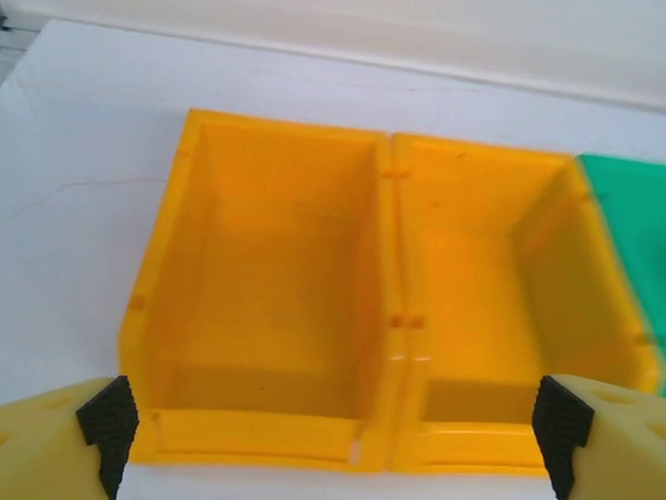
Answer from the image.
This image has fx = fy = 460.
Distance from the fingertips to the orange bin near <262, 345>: 182 mm.
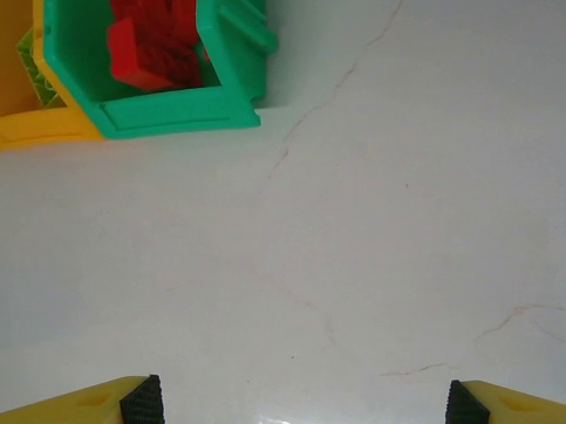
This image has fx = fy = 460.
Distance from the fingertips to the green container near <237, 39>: 215 mm.
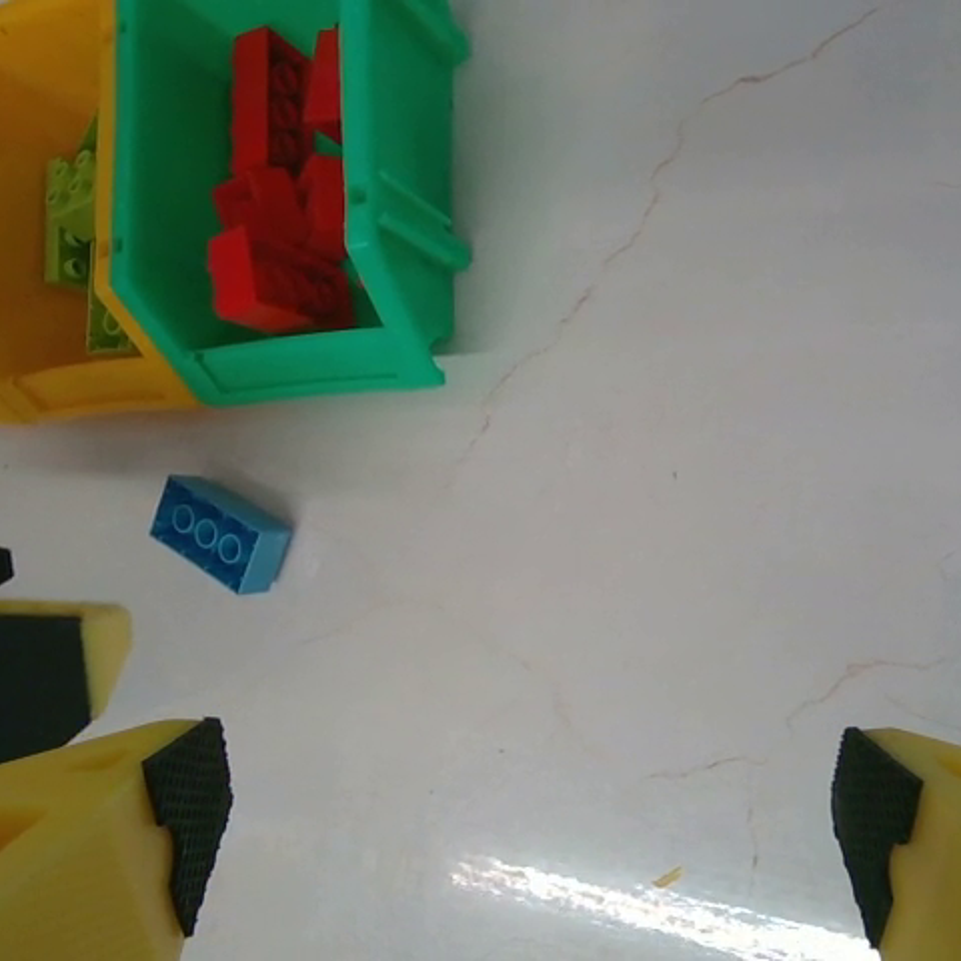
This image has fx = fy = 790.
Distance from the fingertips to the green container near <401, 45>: 278 mm.
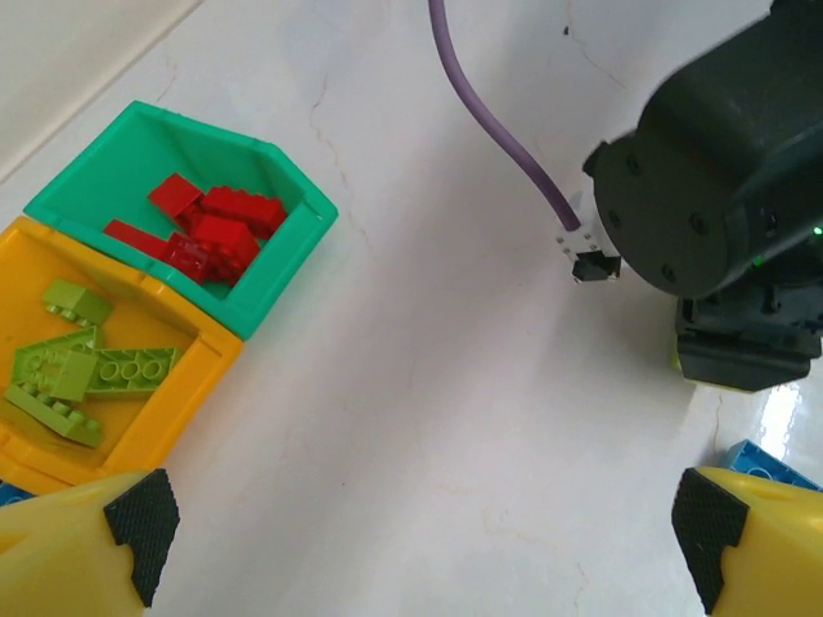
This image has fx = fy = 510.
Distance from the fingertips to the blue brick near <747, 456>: 270 mm.
